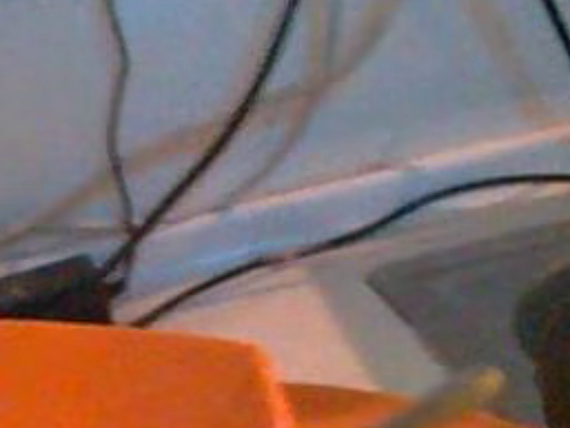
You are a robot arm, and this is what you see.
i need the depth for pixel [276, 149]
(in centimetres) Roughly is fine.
about 55 centimetres
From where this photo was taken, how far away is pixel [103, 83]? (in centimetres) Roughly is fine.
about 50 centimetres
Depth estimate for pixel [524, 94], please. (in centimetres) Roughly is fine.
about 57 centimetres
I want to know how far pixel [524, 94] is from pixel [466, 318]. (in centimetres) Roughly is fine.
about 19 centimetres
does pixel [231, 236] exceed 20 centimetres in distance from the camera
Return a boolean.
true
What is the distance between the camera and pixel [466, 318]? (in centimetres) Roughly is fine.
about 45 centimetres
